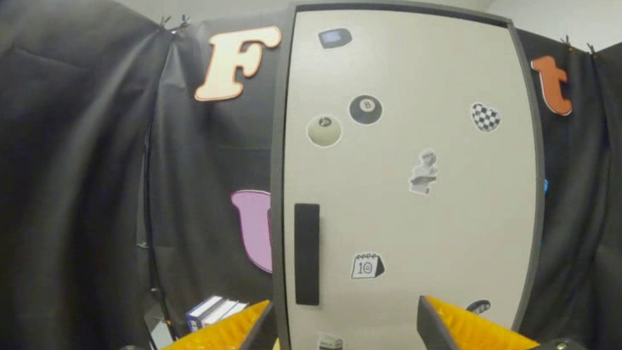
Question: From the camera, how far is the shut door @ column 409, row 218? In cm, please. Just the number.
Answer: 31.6

Question: Distance between the spot at column 484, row 263 and the spot at column 513, row 121 please
In cm, please. Just the number.
Answer: 22.6

Question: what depth is the spot at column 306, row 170 at
In cm, please. Just the number.
Answer: 33.9

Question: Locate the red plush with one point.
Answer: red plush not found

